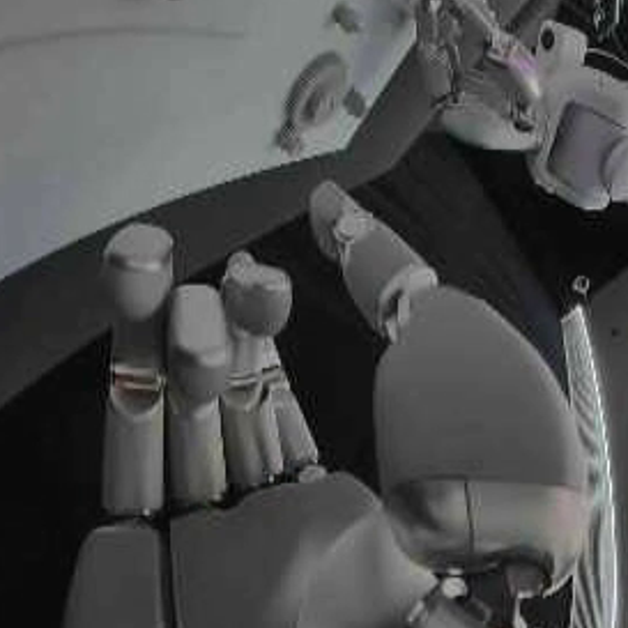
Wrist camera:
Please verify whether the lens is less than 0.2 m from point (146, 17).
Options: Yes | No
-> Yes
Please report the distance between the lens and point (295, 60).
Options: 0.53 m | 0.10 m | 0.31 m | 0.18 m
-> 0.18 m
Need depth of point (286, 100) from the camera.
Options: 0.14 m | 0.21 m
-> 0.21 m
Depth reading at point (129, 100)?
Options: 0.20 m | 0.11 m
-> 0.11 m
How far off is point (297, 31) from whoever took this picture?
Options: 0.08 m | 0.15 m | 0.52 m | 0.28 m
-> 0.15 m
How far from the camera would you say point (251, 58) is?
Options: 0.10 m | 0.15 m | 0.07 m | 0.05 m
-> 0.15 m
How far is point (129, 100) located from point (286, 100)?
Options: 0.12 m | 0.52 m | 0.20 m | 0.32 m
-> 0.12 m
